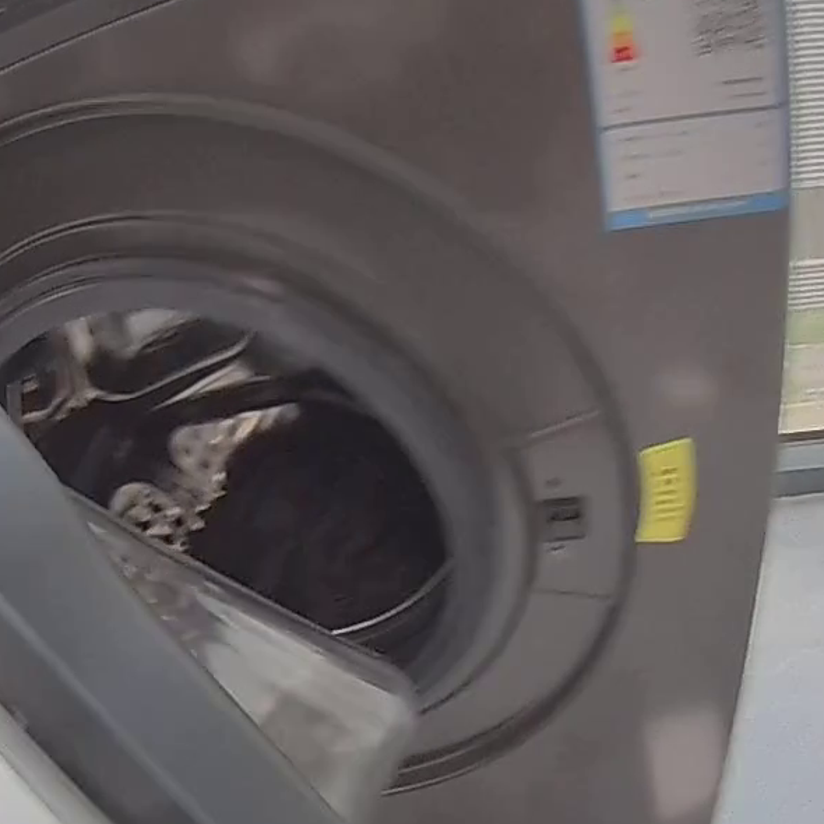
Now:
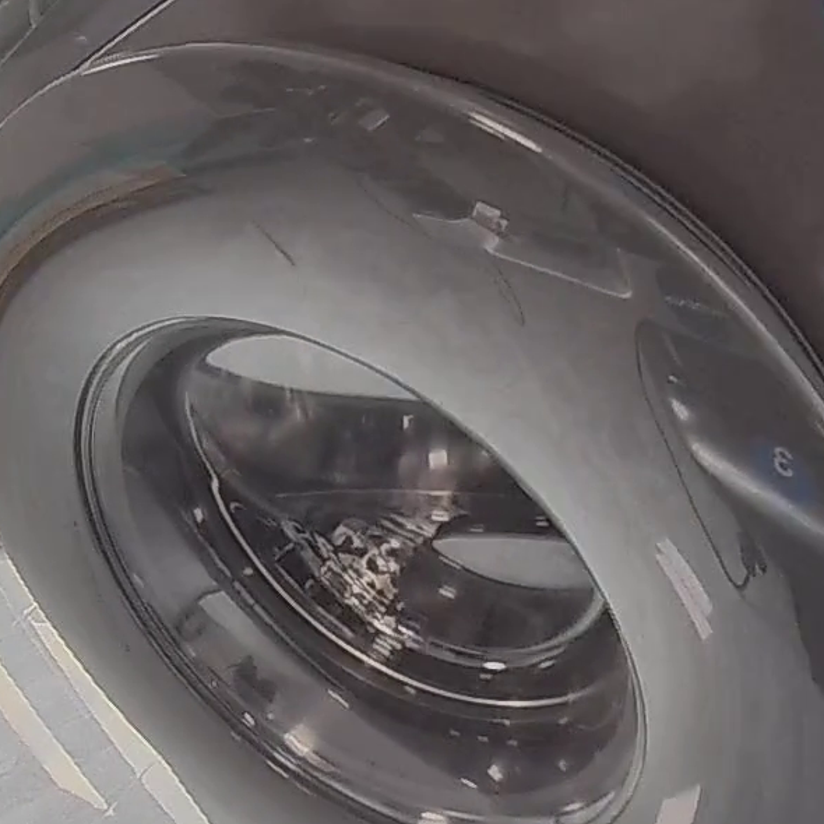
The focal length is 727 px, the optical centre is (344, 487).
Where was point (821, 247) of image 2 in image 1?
[573, 260]
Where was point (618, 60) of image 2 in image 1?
[448, 130]
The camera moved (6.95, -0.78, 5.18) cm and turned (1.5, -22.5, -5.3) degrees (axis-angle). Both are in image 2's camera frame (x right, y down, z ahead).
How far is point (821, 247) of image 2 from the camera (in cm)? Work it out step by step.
In image 1: (573, 260)
Lens distortion: too large to triangulate
Depth by eye ≈ 15.2 cm
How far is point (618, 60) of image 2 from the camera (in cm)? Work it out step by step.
In image 1: (448, 130)
Lens distortion: too large to triangulate
Depth by eye ≈ 15.4 cm
